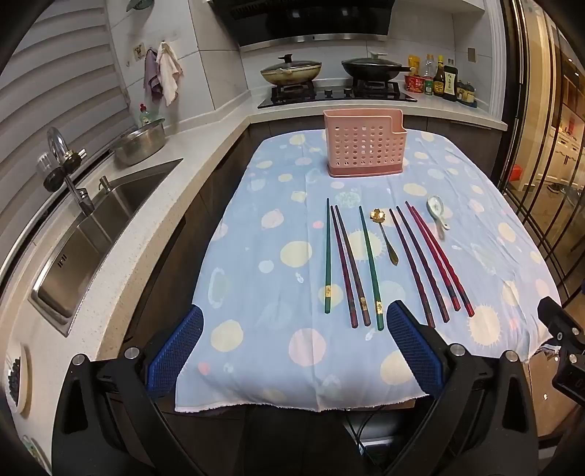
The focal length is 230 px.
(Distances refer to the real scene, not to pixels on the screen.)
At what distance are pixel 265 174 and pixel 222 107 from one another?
2.047 feet

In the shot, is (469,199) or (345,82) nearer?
(469,199)

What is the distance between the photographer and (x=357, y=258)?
1.094 feet

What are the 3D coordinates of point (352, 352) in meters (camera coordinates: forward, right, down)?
(0.236, 0.071, 0.136)

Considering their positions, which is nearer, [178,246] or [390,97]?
[178,246]

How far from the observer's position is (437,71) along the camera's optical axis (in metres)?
0.850

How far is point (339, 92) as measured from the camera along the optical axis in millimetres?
972

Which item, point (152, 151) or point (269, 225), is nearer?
point (269, 225)

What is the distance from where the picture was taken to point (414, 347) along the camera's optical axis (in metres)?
0.077

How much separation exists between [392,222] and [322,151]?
0.323m

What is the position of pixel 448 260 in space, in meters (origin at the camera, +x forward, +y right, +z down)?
(0.300, 0.251, 0.037)

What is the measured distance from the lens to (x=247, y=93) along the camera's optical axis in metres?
1.199

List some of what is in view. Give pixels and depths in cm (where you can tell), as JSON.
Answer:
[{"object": "metal basin", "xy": [140, 142], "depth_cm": 67.9}, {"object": "white ceramic spoon", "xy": [437, 212], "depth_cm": 37.1}, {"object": "steel sink", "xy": [90, 249]}, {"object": "gold flower-headed spoon", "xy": [385, 234], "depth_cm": 35.9}, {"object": "pink perforated utensil holder", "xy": [364, 149], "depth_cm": 44.4}, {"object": "counter", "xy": [113, 311], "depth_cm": 24.1}]

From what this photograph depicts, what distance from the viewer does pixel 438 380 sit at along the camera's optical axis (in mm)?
54

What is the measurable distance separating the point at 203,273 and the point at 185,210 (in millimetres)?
179

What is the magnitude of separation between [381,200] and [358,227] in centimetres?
9.5

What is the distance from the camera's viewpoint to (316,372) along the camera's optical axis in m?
0.226

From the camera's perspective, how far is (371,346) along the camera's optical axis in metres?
0.237
